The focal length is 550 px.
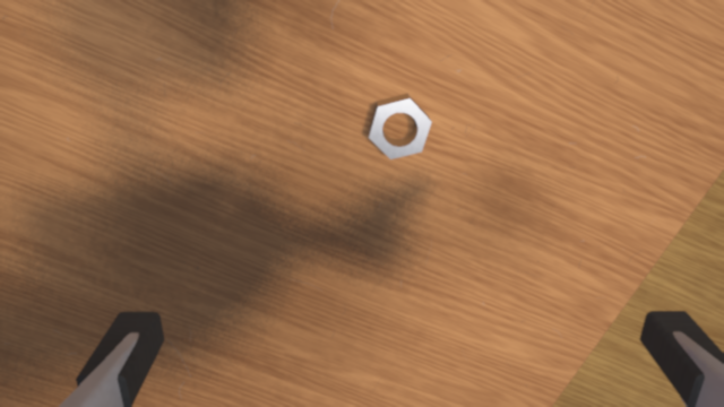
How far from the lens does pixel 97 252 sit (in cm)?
29.1

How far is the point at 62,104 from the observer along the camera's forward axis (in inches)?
10.30

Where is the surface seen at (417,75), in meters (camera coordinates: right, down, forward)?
(0.026, -0.060, 0.258)

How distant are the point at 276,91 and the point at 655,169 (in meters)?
0.191

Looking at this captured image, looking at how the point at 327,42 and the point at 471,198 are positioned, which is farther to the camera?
the point at 471,198

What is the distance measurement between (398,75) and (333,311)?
0.437 feet

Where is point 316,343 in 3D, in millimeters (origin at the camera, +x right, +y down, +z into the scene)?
(-26, 79, 314)

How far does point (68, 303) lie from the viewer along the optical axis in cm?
30.2

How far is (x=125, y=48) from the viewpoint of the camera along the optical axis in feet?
0.828

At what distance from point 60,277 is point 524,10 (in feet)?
0.888

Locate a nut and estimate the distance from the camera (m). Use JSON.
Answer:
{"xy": [407, 141], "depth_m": 0.261}

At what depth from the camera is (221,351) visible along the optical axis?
0.315 meters

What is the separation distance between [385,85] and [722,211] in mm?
970

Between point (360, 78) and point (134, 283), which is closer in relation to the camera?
point (360, 78)

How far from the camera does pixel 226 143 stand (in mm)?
269

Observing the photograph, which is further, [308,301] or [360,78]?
[308,301]

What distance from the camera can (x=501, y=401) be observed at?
0.331m

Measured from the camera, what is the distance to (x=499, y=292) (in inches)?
11.91
